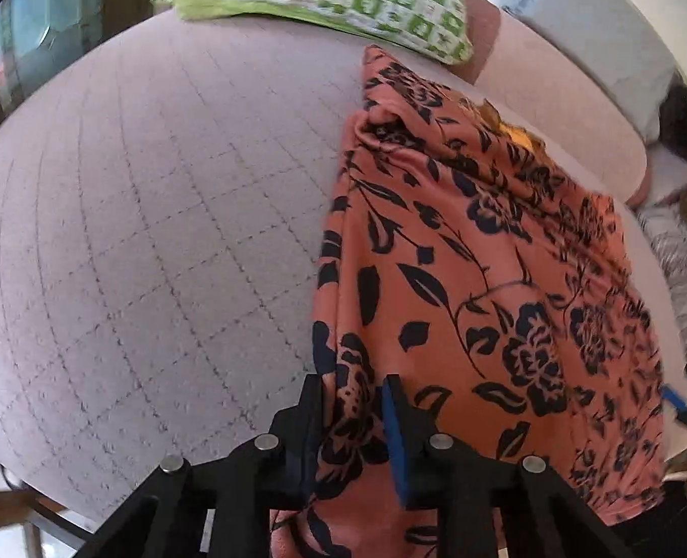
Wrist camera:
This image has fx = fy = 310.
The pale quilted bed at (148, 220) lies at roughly 5.3 inches from the camera.
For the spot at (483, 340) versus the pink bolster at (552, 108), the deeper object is the pink bolster at (552, 108).
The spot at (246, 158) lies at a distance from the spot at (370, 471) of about 7.0 inches.
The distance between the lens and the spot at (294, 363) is 4.9 inches.
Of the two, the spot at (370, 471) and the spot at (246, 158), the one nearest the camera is the spot at (370, 471).
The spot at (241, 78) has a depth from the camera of 8.8 inches.
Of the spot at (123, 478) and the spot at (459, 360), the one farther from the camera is the spot at (459, 360).
